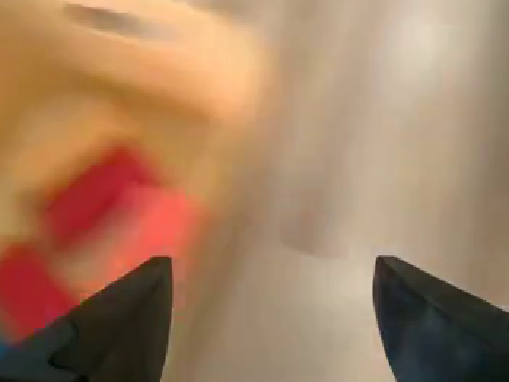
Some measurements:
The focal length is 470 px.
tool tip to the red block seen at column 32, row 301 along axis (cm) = 8.5
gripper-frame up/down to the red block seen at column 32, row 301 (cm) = down 6.0
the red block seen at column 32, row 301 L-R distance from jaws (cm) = left 10.1
